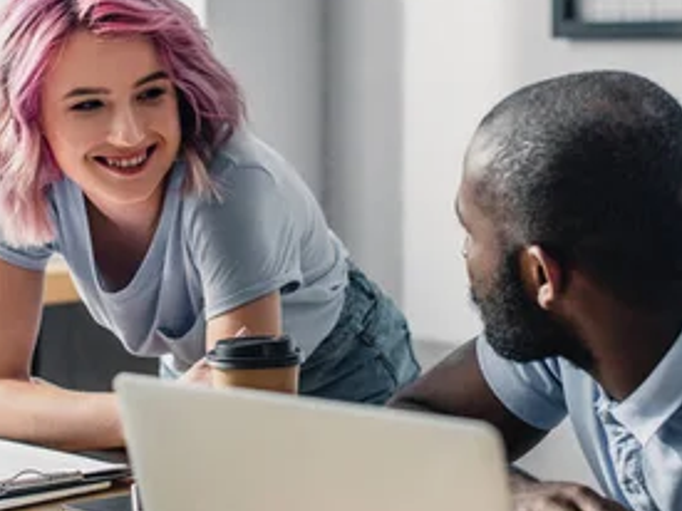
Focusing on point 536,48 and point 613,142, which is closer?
point 613,142

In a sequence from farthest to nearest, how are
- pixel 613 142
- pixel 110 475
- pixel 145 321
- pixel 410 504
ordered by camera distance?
pixel 145 321 > pixel 110 475 > pixel 613 142 > pixel 410 504

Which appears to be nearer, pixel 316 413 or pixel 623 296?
pixel 316 413

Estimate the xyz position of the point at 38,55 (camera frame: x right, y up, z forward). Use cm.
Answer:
(-34, 23, 219)

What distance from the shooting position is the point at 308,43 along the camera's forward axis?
407 centimetres

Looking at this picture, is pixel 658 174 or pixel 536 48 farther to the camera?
pixel 536 48

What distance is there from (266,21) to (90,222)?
1729 mm

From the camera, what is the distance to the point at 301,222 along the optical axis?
7.63 feet

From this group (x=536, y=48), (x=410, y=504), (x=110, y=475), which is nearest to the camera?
(x=410, y=504)

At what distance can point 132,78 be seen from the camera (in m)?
2.20

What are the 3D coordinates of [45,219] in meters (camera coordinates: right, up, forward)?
(-0.35, 0.04, 2.28)

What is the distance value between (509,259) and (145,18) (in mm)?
714

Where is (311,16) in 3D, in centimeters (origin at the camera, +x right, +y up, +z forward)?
(-6, 50, 407)

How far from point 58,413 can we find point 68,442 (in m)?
0.04

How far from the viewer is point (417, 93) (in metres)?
3.91

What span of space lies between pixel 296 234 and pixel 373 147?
173cm

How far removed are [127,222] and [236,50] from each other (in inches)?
67.8

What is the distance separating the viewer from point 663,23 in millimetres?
3511

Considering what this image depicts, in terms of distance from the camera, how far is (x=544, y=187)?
161 cm

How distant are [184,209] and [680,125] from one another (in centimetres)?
73

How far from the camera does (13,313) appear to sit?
7.72 ft

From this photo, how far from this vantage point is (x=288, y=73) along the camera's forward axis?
404 centimetres

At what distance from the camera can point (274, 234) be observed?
2.22 metres
